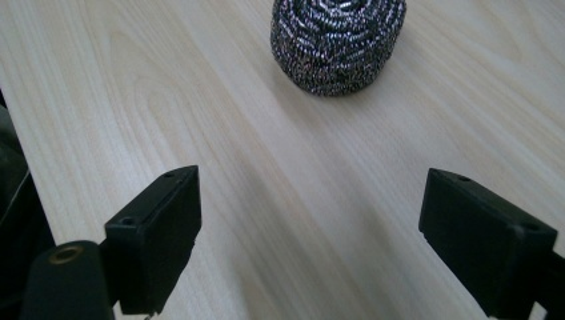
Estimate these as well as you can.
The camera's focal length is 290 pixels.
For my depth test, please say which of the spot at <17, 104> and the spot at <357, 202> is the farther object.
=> spot at <17, 104>
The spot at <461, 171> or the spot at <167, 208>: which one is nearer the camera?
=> spot at <167, 208>
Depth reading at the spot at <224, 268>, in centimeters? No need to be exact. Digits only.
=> 13
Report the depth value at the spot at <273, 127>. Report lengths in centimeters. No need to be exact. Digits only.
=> 14
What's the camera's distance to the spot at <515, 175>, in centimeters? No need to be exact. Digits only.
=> 13
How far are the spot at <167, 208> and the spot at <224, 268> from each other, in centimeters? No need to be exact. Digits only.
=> 7
